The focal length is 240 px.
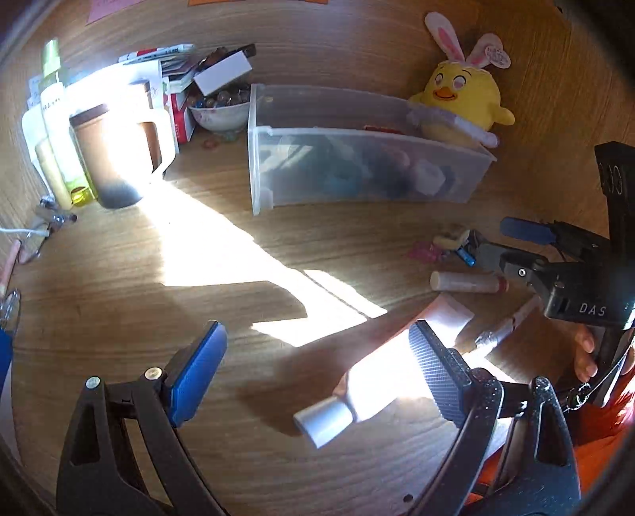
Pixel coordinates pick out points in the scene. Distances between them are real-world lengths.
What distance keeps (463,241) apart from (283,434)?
0.670 feet

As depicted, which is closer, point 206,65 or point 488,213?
point 206,65

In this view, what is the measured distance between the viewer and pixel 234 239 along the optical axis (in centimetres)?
18.3

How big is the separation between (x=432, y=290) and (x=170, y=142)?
25.0cm

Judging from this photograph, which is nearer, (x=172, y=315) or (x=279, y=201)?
(x=172, y=315)

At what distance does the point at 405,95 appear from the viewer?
15.08 inches

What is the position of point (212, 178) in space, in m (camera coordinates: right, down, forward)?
(-0.110, -0.083, 0.231)

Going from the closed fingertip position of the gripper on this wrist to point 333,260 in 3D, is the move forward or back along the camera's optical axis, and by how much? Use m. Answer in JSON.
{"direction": "forward", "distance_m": 0.051}

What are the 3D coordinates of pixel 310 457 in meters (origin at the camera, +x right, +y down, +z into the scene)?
(-0.004, 0.105, 0.097)

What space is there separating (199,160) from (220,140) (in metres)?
0.054

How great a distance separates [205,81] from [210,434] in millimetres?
352

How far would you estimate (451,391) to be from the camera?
0.209ft

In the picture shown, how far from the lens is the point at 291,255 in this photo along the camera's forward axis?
0.591 feet

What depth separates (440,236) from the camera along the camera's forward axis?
0.197 metres

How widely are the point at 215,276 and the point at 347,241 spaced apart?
105mm

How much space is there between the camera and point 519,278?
0.116 m

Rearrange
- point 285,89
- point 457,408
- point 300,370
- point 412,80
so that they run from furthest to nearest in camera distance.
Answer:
point 412,80 > point 285,89 > point 300,370 > point 457,408

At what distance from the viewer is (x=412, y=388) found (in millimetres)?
125

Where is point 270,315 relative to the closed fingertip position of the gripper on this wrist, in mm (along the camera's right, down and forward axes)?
(-30, 2, 18)

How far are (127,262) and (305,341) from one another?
0.156m

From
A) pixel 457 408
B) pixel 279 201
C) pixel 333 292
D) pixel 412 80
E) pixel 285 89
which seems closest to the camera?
pixel 457 408

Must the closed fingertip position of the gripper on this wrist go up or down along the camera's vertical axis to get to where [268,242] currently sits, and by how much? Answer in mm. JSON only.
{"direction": "up", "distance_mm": 46}

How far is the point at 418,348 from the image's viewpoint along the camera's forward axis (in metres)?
0.096

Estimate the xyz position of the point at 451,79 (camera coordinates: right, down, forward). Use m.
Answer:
(0.219, -0.289, 0.274)

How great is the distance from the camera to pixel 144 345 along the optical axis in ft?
0.394

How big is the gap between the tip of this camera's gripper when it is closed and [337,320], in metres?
0.025

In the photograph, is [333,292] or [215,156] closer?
[333,292]
